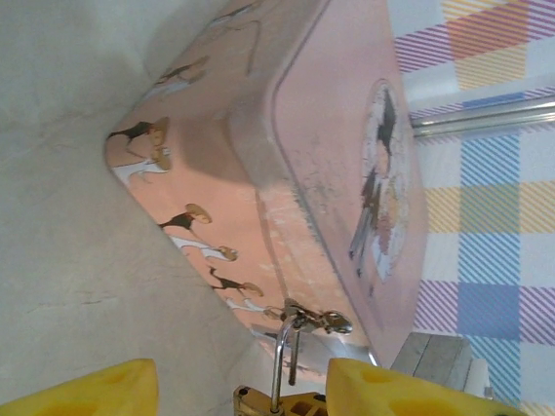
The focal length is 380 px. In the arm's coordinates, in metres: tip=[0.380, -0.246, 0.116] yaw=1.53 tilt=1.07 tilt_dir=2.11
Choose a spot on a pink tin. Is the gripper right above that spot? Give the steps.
Pink tin: at (266, 153)
Where the gripper would land: (32, 335)
Error right in the picture ≈ 0.031 m
Error up in the picture ≈ 0.064 m
Picture right, in the arm's axes = (cos(yaw), sin(yaw)) = (cos(1.53), sin(1.53)) = (0.041, 0.999)
Picture up, in the arm's axes = (-sin(yaw), cos(yaw)) = (-0.999, 0.041)
Move = error right × picture right + error up × picture up = 0.031 × (0.041, 0.999) + 0.064 × (-0.999, 0.041) = (-0.063, 0.034) m
Goal = tip + move = (0.380, -0.246) + (-0.063, 0.034) = (0.317, -0.212) m
Length of the move = √((-0.063)² + 0.034²) = 0.072 m
Lined up (within 0.02 m)? 0.072 ≥ 0.02, so no
